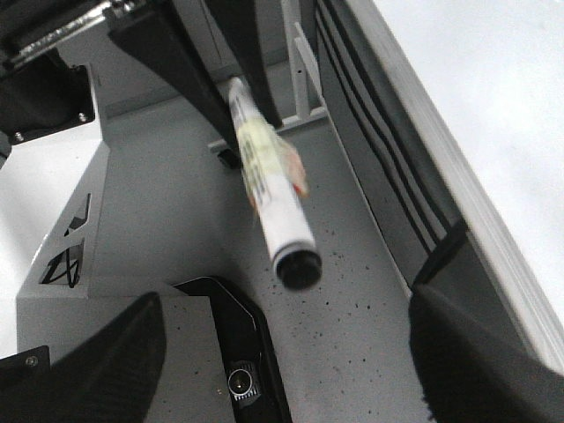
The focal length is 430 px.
foreground pick, point column 403, row 144 vs point column 375, row 195 ... point column 403, row 144
foreground pick, point column 461, row 75 vs point column 404, row 405 ... point column 461, row 75
depth of point column 530, row 67 (cm) ... 25.3
point column 541, row 45 depth from viewpoint (cm) ... 24.8
